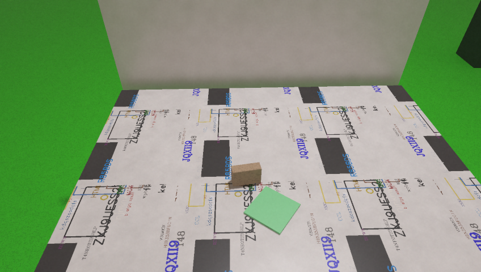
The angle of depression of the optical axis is 40 degrees.
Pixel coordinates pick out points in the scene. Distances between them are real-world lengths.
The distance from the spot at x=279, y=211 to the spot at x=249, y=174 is 0.117 metres.
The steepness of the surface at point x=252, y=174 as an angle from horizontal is 90 degrees.
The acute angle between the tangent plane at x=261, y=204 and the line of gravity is 90 degrees.
